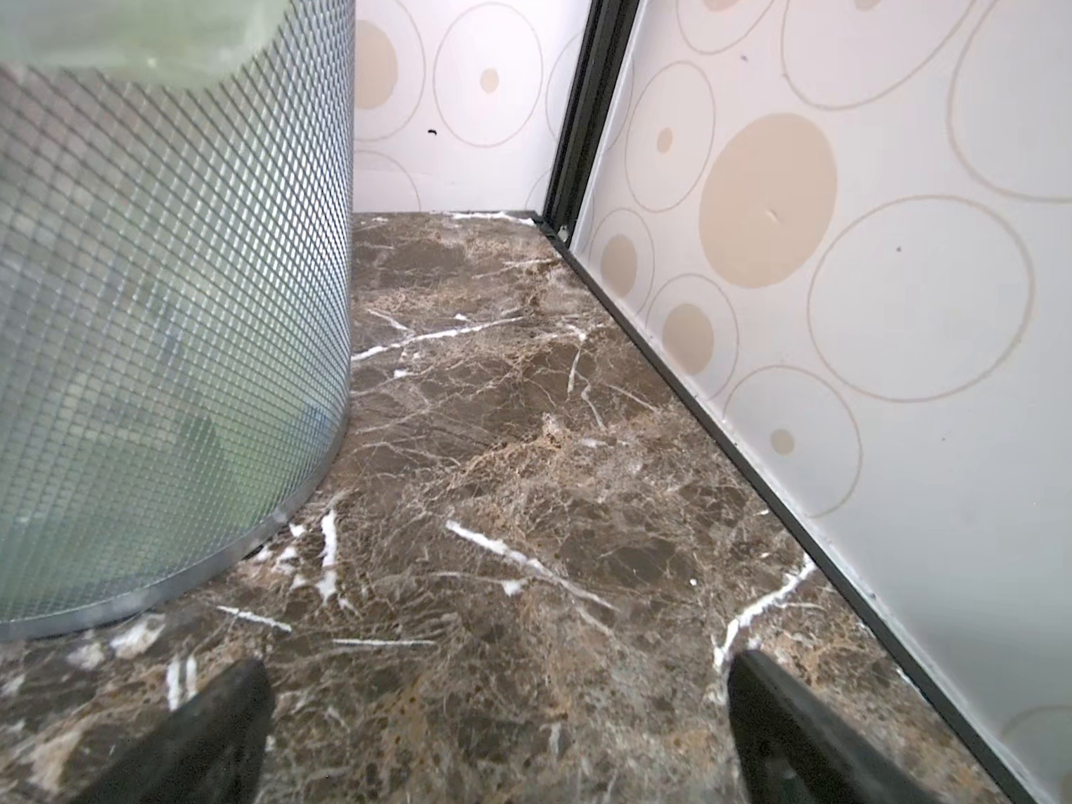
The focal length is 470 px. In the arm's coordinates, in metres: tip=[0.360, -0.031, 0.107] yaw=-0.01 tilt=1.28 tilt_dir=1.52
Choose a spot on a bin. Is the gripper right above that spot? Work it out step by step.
Bin: at (80, 321)
Where the gripper would land: (453, 786)
Error right in the picture ≈ -0.106 m
Error up in the picture ≈ 0.065 m
Picture right, in the arm's axes = (cos(yaw), sin(yaw)) = (cos(-0.01), sin(-0.01)) = (1.000, -0.010)
Picture up, in the arm's axes = (-sin(yaw), cos(yaw)) = (0.010, 1.000)
Move = error right · picture right + error up · picture up = -0.106 · (1.000, -0.010) + 0.065 · (0.010, 1.000) = (-0.105, 0.066) m
New position = tip + move = (0.360, -0.031) + (-0.105, 0.066) = (0.255, 0.035) m
Distance to move = √((-0.105)² + 0.066²) = 0.124 m
Lined up (within 0.02 m)? 0.124 ≥ 0.02, so no
